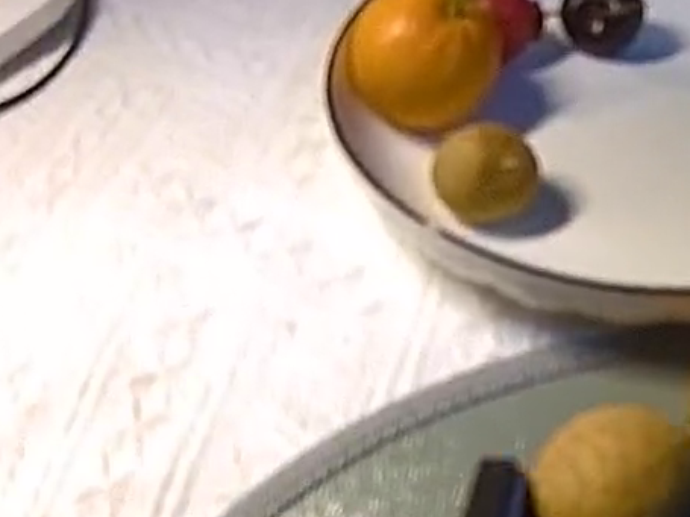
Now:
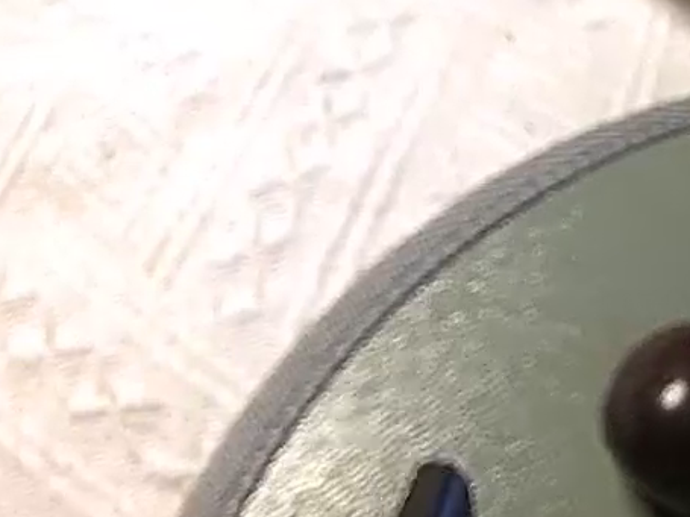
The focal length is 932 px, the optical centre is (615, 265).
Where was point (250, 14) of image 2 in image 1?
[78, 315]
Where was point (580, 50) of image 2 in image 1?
[353, 337]
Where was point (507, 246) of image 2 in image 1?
out of view
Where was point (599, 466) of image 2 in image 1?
out of view
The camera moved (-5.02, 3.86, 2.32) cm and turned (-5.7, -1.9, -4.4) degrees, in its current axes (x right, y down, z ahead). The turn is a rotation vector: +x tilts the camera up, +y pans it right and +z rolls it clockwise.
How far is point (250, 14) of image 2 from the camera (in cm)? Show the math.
Match in image 1: (78, 315)
Lens distortion: too large to triangulate
Depth ≈ 19.6 cm
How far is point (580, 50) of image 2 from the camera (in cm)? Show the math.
Match in image 1: (353, 337)
Lens distortion: too large to triangulate
Depth ≈ 20.3 cm
